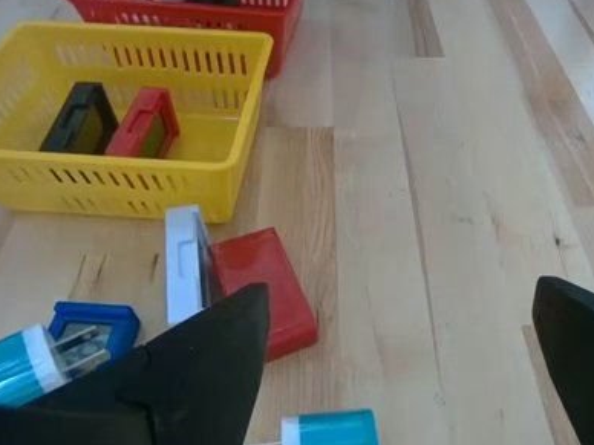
Q1. In a mirrored copy of the camera image, which side of the light-blue cylinder @ 2,367 would the red flat block @ 271,260 appear on: left or right?
A1. left

Q2. In a Cartesian frame with y pointing up over the image, would subtracting the y of the light-blue cylinder @ 2,367 from the y of the red flat block @ 271,260 give a positive or negative number?
A2. positive

Q3. Which side edge of the image does the light-blue cylinder @ 2,367 fail to be nearer to than the blue block @ 115,321, right or left?
A3. right

Q4. Poking the black block @ 77,118 so it moves toward the image's vertical centre line: right or left side?
A4. left

Q5. If the items were listed from top to bottom as they appear in the image, would the red flat block @ 271,260 come before the black block @ 77,118?
A5. no

Q6. Drawing a vertical divider line midway between the red flat block @ 271,260 and the blue block @ 115,321, which side of it is the red flat block @ 271,260 on, right or left?
A6. right

